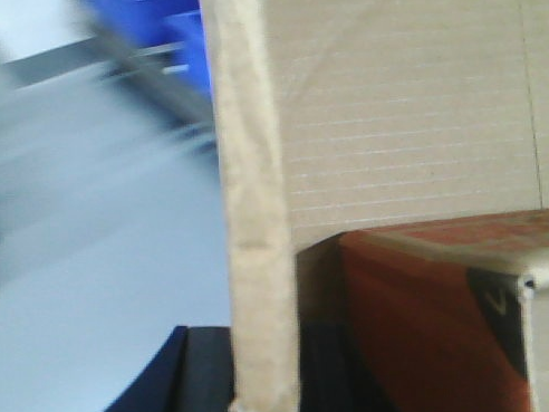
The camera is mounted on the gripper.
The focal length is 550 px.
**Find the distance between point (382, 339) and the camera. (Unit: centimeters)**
It's 17.8 cm away.

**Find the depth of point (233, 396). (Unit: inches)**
Point (233, 396) sits about 3.2 in away.

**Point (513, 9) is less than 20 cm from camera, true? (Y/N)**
N

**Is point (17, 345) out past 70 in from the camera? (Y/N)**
N

